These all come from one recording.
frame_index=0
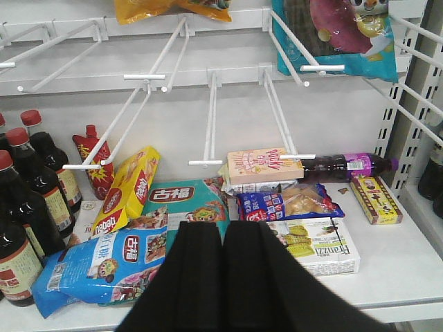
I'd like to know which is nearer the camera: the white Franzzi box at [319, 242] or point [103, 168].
the white Franzzi box at [319, 242]
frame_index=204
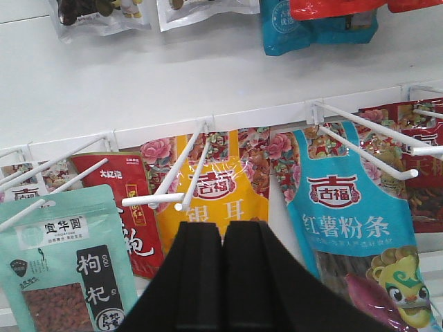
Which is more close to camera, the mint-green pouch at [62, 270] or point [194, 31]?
the mint-green pouch at [62, 270]
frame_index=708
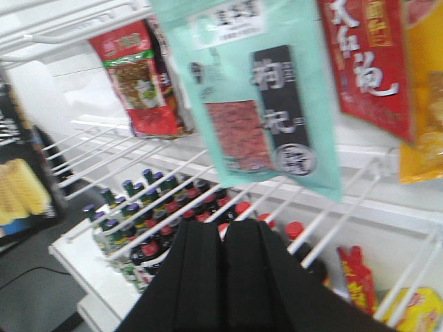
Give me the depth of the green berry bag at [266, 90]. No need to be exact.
25 centimetres
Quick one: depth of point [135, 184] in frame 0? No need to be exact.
64 centimetres
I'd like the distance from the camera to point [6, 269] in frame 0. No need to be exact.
50 centimetres
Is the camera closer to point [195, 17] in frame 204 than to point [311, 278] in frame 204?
no
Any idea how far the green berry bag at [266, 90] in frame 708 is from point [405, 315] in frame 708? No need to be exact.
48 centimetres
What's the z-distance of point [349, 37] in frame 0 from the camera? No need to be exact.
50 centimetres
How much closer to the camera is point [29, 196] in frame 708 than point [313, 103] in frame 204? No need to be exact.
14 centimetres
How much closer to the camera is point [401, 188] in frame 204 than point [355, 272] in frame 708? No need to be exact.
16 centimetres
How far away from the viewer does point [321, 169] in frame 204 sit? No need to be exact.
50 centimetres
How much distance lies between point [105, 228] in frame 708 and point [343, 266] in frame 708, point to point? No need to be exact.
59 centimetres
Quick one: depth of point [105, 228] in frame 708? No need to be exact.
90 centimetres
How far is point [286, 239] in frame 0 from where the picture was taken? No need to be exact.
60 centimetres
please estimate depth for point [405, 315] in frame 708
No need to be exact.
53 centimetres
